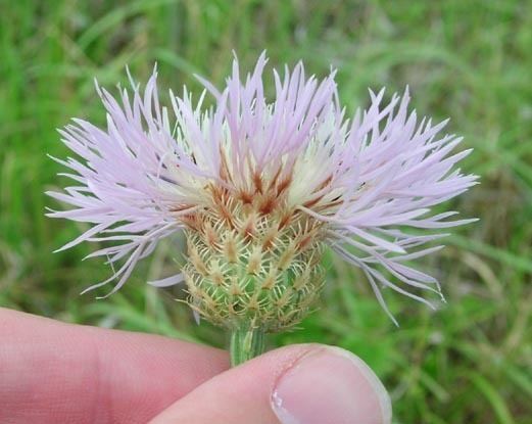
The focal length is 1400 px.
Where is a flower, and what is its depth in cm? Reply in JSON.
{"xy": [262, 189], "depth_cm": 20.4}
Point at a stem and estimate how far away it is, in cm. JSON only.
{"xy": [246, 344], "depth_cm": 20.5}
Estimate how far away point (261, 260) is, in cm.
20.0
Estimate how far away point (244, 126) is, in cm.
20.0
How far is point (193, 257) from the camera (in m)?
0.203
